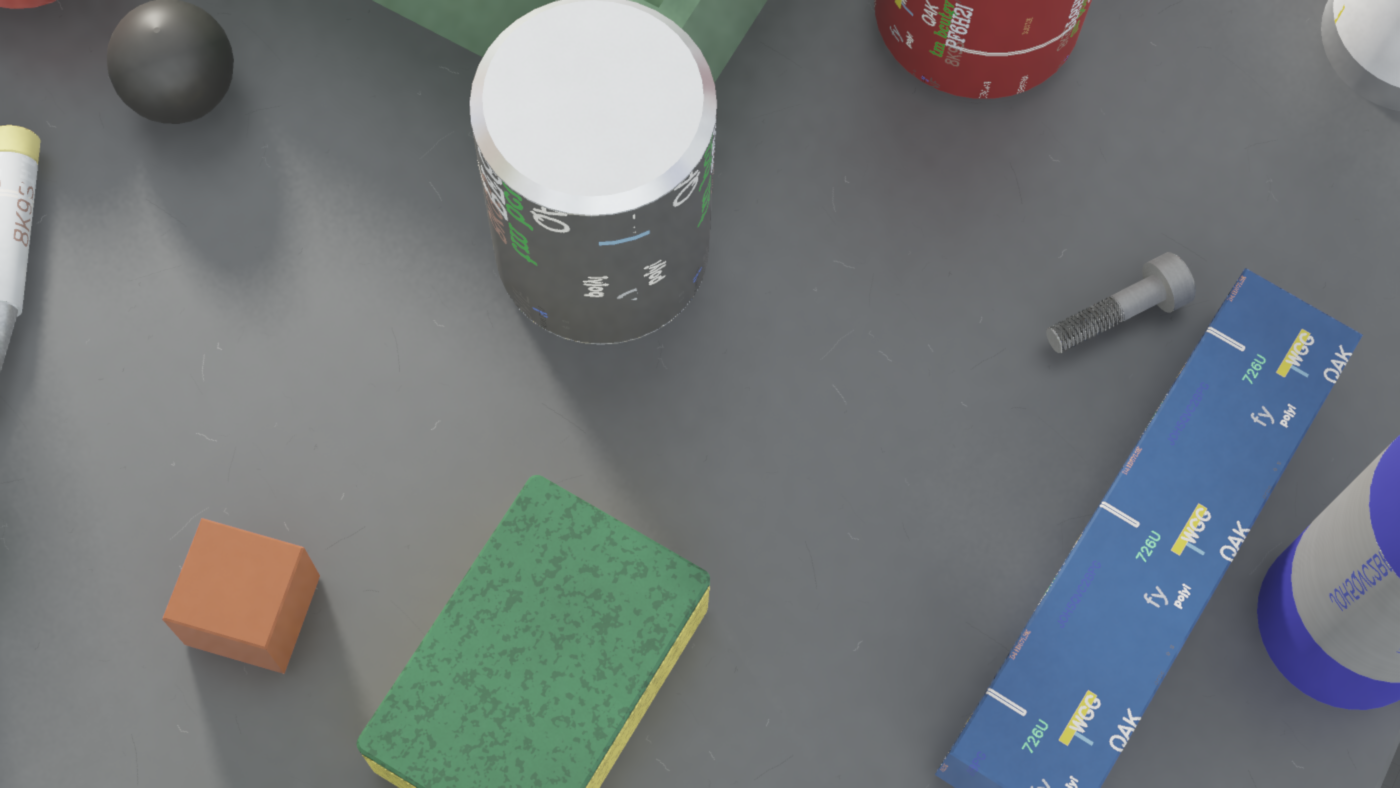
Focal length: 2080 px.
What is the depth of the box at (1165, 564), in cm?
64.0
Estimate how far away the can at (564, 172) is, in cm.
62.8
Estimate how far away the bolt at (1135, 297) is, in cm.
71.5
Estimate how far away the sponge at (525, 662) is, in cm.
63.5
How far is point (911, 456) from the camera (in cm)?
69.9
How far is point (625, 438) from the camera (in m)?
0.699
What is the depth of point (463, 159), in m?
0.735
